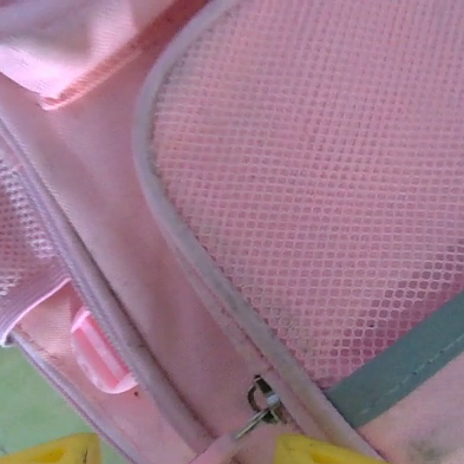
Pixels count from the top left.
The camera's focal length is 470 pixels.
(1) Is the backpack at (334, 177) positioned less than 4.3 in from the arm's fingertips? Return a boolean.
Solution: True
